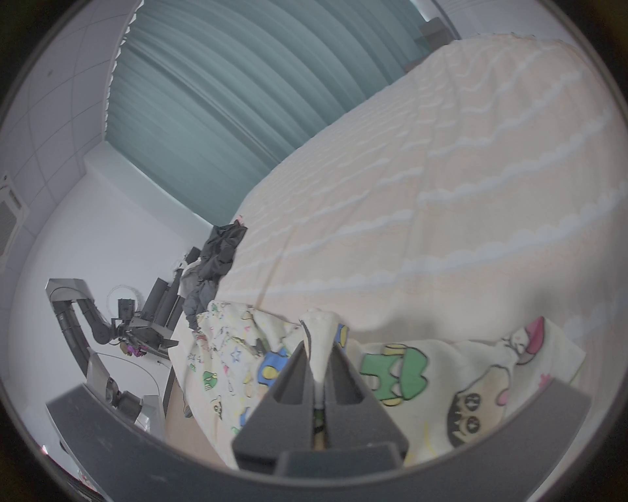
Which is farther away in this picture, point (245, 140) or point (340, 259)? point (245, 140)
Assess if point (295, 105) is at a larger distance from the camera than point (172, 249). Nope
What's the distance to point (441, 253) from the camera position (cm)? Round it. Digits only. 13
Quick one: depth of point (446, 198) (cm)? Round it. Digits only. 15
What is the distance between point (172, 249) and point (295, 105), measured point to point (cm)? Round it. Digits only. 236
